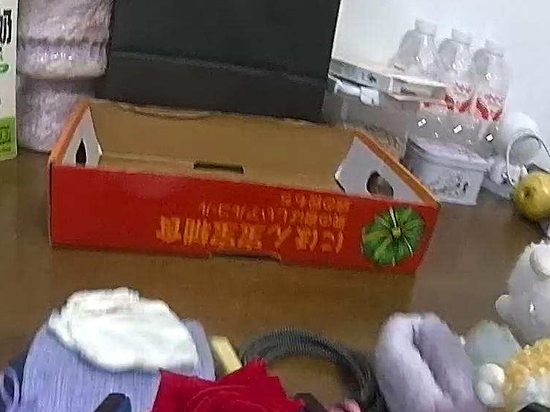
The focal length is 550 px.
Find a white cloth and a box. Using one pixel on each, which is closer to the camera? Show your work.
White cloth: at (119, 331), depth: about 28.9 cm
Box: at (135, 178), depth: about 40.8 cm
Depths: 28.9 < 40.8
Answer: white cloth
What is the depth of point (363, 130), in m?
0.649
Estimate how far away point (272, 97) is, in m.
0.620
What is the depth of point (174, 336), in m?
0.300
